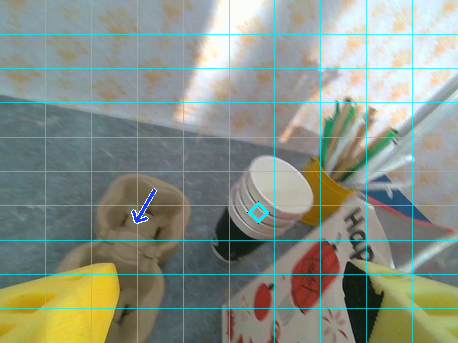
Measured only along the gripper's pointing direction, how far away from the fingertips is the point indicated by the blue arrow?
approximately 24.2 cm
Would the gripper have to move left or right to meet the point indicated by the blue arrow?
left
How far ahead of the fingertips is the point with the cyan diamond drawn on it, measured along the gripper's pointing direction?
approximately 20.5 cm
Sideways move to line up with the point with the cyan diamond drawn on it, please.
right 3.4 cm
